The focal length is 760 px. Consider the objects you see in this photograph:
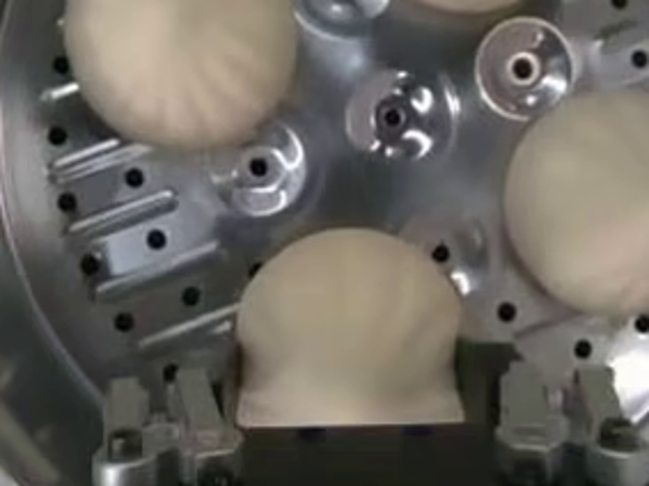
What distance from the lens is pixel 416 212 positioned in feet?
0.868

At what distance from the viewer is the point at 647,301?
0.784 ft

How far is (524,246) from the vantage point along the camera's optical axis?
25.5 cm

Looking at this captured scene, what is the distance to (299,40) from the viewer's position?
26.0 cm

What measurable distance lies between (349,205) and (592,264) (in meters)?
0.083

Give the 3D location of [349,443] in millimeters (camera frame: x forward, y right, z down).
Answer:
(161, 5, 42)

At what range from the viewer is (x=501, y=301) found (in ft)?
0.889

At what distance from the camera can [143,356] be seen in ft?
0.867

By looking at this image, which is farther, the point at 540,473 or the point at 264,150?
the point at 264,150

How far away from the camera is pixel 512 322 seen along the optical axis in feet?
0.898

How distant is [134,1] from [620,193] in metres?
0.157

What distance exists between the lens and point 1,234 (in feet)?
0.798

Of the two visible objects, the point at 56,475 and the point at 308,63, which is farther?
the point at 308,63

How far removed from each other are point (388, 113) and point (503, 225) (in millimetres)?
56

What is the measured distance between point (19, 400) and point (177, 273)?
0.072m

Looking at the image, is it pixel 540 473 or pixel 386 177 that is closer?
pixel 540 473

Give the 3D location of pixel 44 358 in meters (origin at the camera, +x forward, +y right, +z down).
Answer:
(0.242, -0.088, 0.036)
